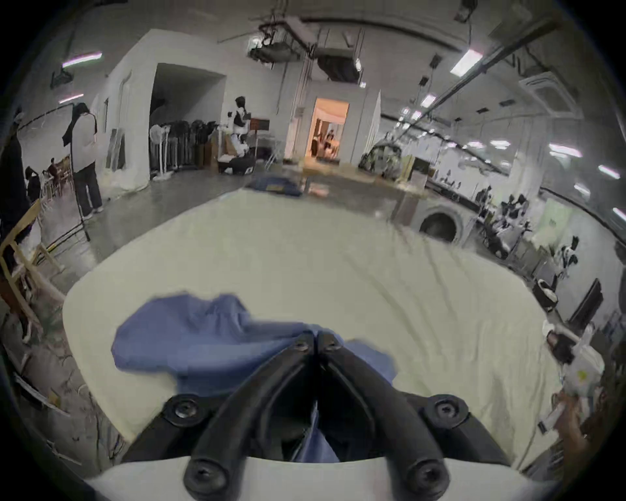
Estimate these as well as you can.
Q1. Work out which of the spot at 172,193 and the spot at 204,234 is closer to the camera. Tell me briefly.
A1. That would be the spot at 204,234.

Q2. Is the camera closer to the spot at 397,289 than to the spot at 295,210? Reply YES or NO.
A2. YES

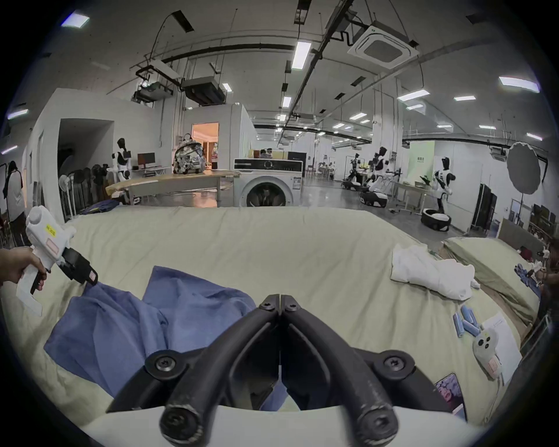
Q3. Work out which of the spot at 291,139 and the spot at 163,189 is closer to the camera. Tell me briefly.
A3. That would be the spot at 163,189.

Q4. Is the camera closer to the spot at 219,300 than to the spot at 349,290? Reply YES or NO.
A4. YES

